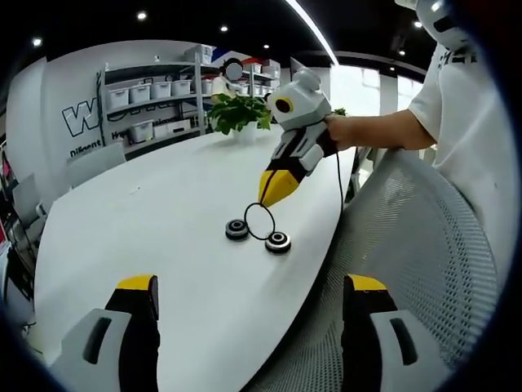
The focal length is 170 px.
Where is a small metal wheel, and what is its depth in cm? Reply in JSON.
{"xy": [278, 244], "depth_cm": 26.4}
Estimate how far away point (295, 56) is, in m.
4.09
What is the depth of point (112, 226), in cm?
32.6
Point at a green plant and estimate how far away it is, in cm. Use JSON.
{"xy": [236, 112], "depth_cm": 83.9}
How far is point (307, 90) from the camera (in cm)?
18.9
